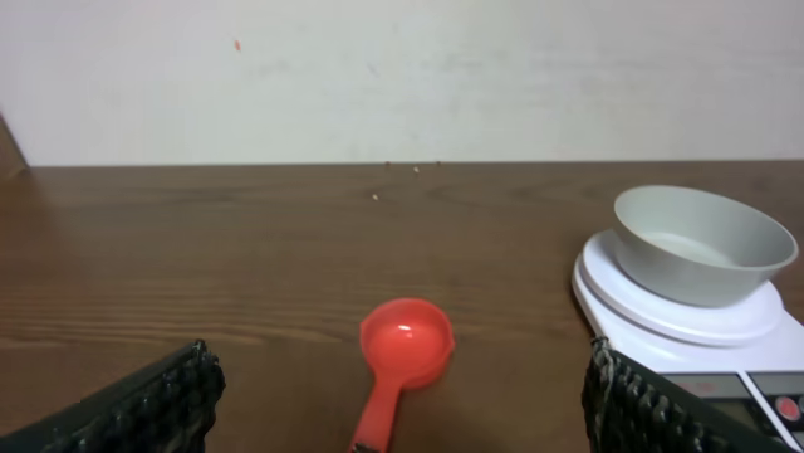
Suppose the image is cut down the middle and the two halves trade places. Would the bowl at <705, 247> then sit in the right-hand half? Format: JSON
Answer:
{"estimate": "no"}
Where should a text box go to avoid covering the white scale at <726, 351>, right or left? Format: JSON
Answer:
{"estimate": "left"}
